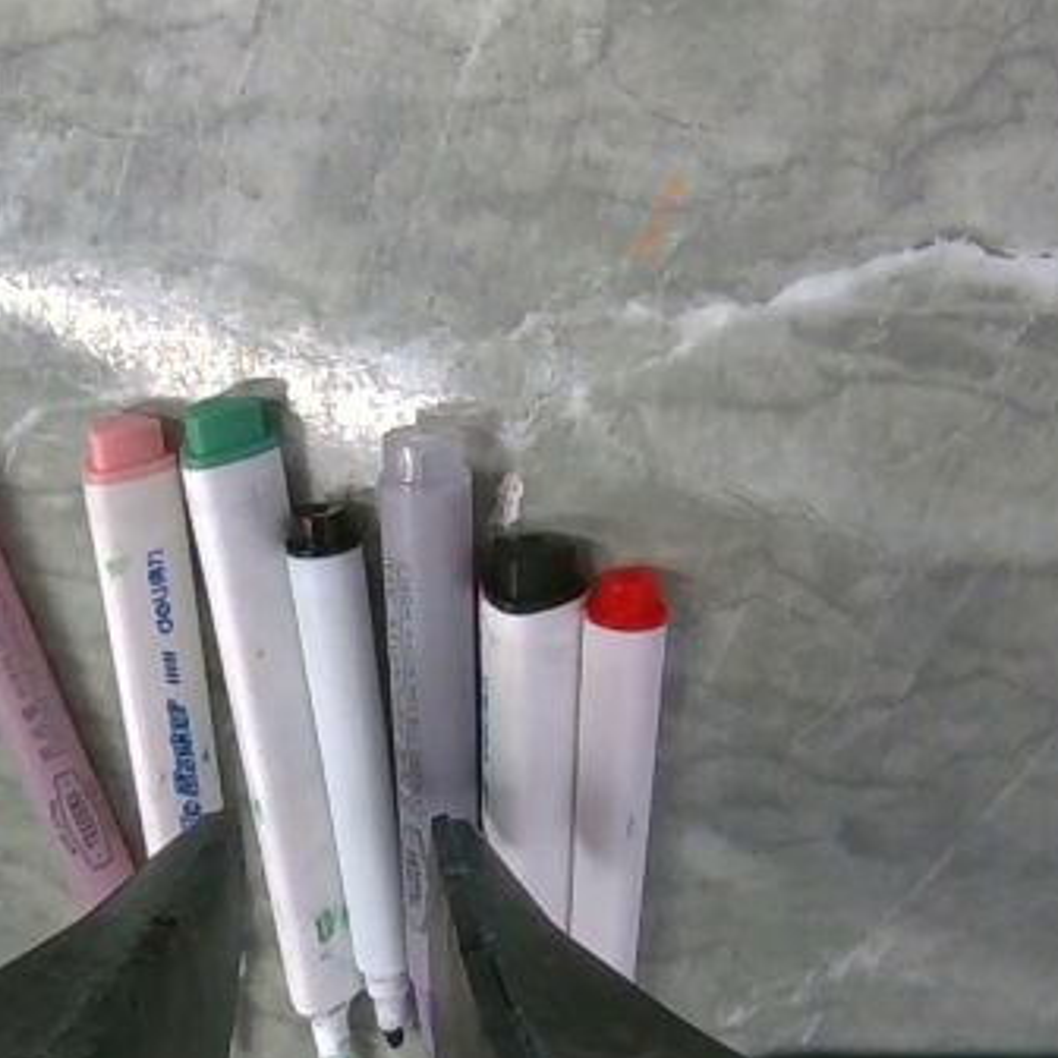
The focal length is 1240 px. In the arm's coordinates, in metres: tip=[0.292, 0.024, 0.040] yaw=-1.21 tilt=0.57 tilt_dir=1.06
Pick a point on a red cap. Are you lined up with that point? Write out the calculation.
Red cap: at (625, 602)
Going straight down, the gripper lands at: (397, 762)
Error right in the image: about 0.029 m
Error up in the image: about 0.028 m
Image right, in the arm's axes = (cos(yaw), sin(yaw)) = (cos(-1.21), sin(-1.21)) = (0.353, -0.936)
Image up, in the arm's axes = (-sin(yaw), cos(yaw)) = (0.936, 0.353)
Move = error right * image right + error up * image up = 0.029 * (0.353, -0.936) + 0.028 * (0.936, 0.353) = (0.036, -0.017) m
New position = tip + move = (0.292, 0.024) + (0.036, -0.017) = (0.328, 0.007) m
Length of the move = sqrt(0.036^2 + (-0.017)^2) = 0.040 m
Lined up (within 0.02 m)? 0.040 >= 0.02, so no
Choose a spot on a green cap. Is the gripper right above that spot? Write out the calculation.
Green cap: at (228, 429)
Going straight down, the gripper lands at: (397, 762)
Error right in the image: about -0.023 m
Error up in the image: about 0.043 m
Image right, in the arm's axes = (cos(yaw), sin(yaw)) = (cos(-1.21), sin(-1.21)) = (0.353, -0.936)
Image up, in the arm's axes = (-sin(yaw), cos(yaw)) = (0.936, 0.353)
Move = error right * image right + error up * image up = -0.023 * (0.353, -0.936) + 0.043 * (0.936, 0.353) = (0.032, 0.037) m
New position = tip + move = (0.292, 0.024) + (0.032, 0.037) = (0.324, 0.061) m
Length of the move = sqrt(0.032^2 + 0.037^2) = 0.049 m
Lined up (within 0.02 m)? 0.049 >= 0.02, so no
